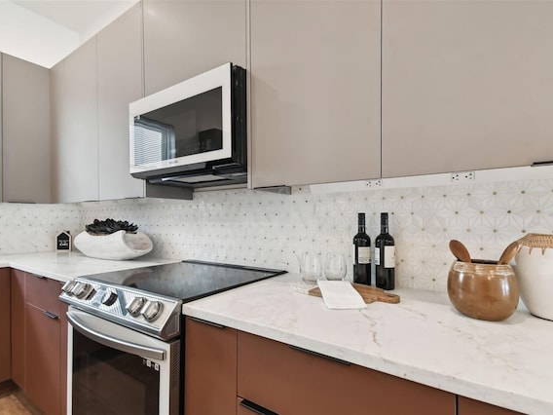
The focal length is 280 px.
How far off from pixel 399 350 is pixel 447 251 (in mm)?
619

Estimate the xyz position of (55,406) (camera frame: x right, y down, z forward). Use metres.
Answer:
(-1.16, 1.05, 1.53)

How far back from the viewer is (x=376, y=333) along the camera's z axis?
27.1 inches

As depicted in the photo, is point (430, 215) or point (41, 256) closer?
point (430, 215)

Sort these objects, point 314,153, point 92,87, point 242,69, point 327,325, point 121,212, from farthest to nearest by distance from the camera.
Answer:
point 121,212
point 92,87
point 242,69
point 314,153
point 327,325

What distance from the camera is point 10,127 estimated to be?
2249mm

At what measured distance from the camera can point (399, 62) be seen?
0.85m

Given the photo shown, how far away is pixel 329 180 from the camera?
3.23 ft

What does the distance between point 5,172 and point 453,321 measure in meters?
2.99

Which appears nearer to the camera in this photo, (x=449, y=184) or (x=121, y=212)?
(x=449, y=184)

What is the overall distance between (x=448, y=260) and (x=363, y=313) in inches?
18.5

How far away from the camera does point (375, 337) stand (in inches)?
26.2

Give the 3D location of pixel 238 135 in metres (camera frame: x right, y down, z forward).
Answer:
(-0.16, -0.31, 1.21)

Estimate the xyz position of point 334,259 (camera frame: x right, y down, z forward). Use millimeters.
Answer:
(257, 229, 1214)

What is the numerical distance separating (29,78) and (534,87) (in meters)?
3.19

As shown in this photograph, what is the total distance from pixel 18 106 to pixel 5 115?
111mm

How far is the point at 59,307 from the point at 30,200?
50.5 inches

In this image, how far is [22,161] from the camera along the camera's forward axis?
230 cm

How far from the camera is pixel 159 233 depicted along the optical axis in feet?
6.92

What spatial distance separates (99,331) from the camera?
1163 mm

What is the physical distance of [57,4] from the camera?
8.13 feet

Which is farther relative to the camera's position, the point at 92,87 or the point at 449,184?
the point at 92,87

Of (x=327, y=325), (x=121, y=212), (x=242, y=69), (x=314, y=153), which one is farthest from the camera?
(x=121, y=212)
